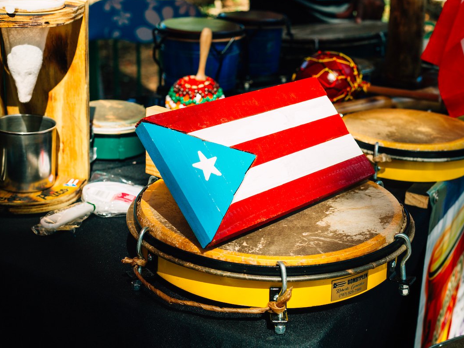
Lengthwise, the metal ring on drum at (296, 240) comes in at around 259 mm.
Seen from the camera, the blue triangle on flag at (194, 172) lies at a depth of 815 mm.
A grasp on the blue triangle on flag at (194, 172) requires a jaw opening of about 75 mm.
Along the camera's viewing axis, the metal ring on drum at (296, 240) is 822 mm out.
